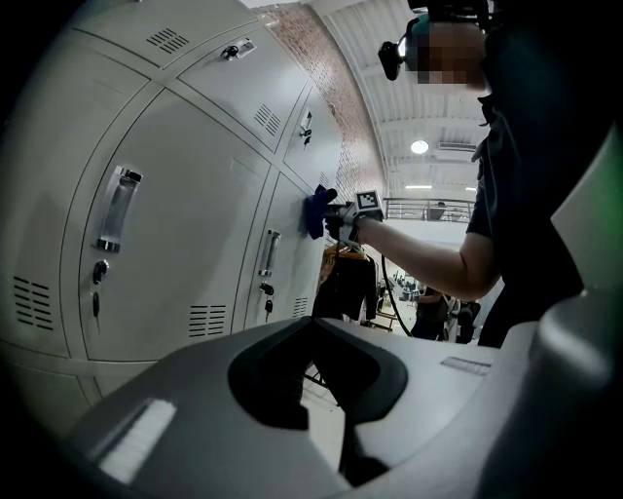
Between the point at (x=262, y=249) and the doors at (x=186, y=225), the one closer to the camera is the doors at (x=186, y=225).
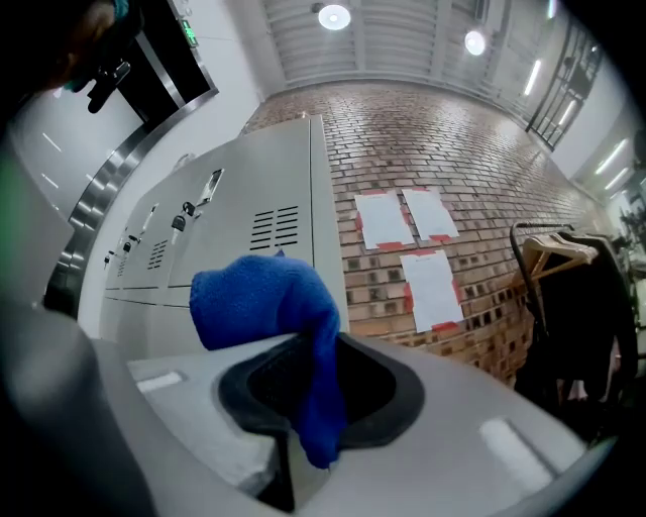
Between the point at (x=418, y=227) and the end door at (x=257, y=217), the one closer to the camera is the end door at (x=257, y=217).
